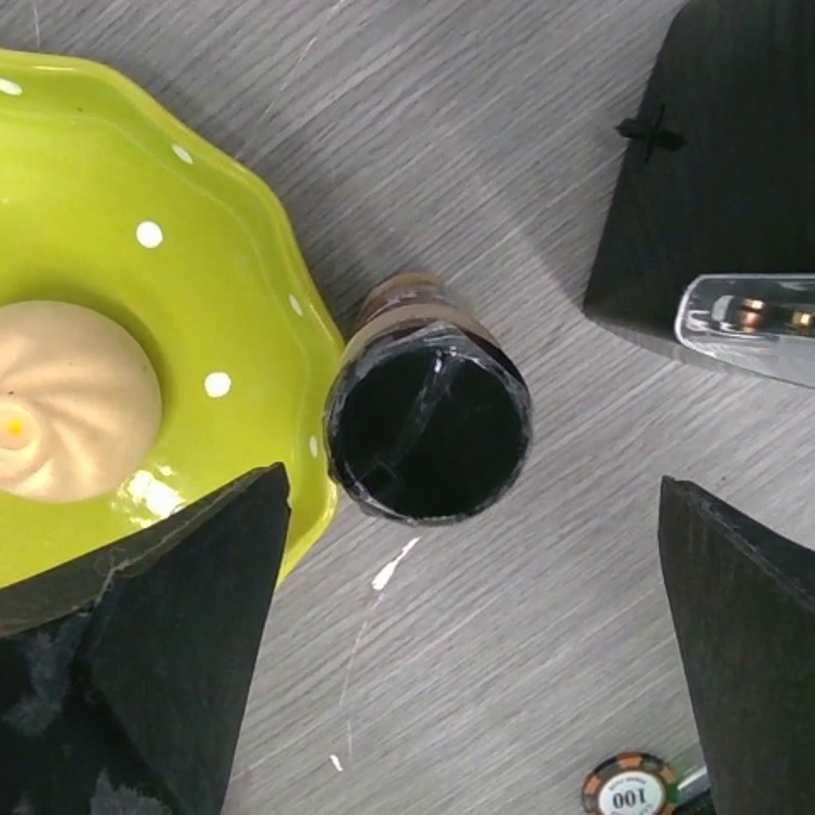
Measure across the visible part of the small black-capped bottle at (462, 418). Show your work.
Physical span ≈ 3.9 cm
Edges: (338, 372), (531, 444)
Span in pixels = √((531 − 338)² + (444 − 372)²) = 206 px
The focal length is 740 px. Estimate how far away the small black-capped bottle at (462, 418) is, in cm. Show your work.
Distance from the camera = focal length × physical span ÷ span in pixels = 740 × 3.9 ÷ 206 = 14.0 cm
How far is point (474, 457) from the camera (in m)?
0.14
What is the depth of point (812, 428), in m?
0.26
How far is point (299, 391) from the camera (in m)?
0.23
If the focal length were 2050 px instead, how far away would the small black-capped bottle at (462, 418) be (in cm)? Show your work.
Distance from the camera = focal length × physical span ÷ span in pixels = 2050 × 3.9 ÷ 206 = 38.8 cm
